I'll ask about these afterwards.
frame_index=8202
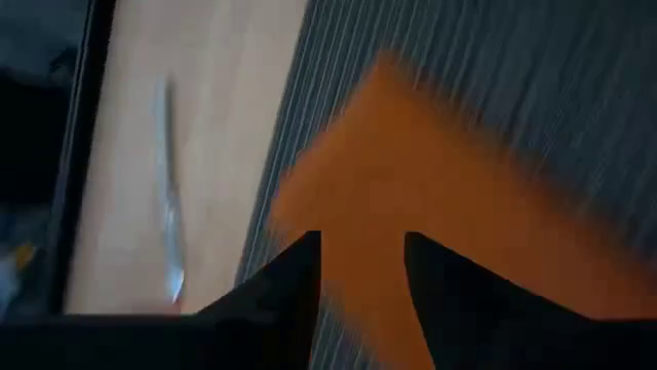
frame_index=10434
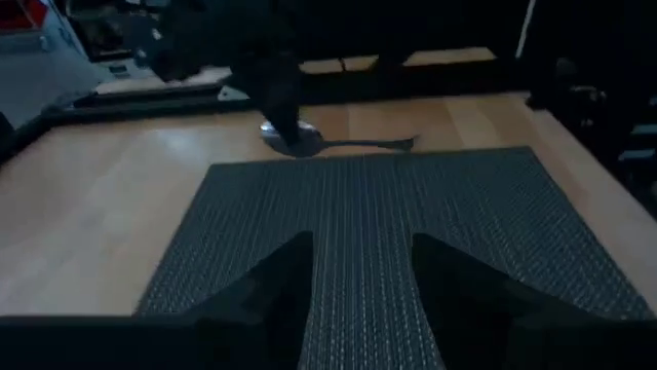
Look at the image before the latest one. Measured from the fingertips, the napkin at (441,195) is 0.087 m away.
